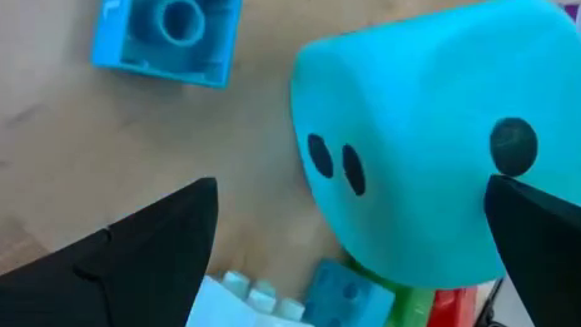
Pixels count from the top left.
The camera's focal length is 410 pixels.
> If a tool sweeps the black pip rightward in the camera image, does the black pip get closer to the blue brick at (168,13)?
No.
> If you cut the picture in two and binned the half without the teal die at (453,144), which half, left or right, did you bin?
Left.
> For an observer opposite the camera and looking at it, does the blue brick at (168,13) appear to the left of the black pip?
No.
